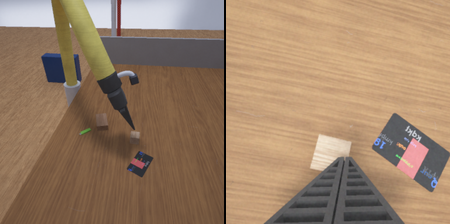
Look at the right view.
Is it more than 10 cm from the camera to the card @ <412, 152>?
yep
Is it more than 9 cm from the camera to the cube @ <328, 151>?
yep
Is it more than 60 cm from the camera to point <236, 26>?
nope
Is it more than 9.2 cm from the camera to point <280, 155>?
yep
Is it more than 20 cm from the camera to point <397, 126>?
yep
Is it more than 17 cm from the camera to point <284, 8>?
yep
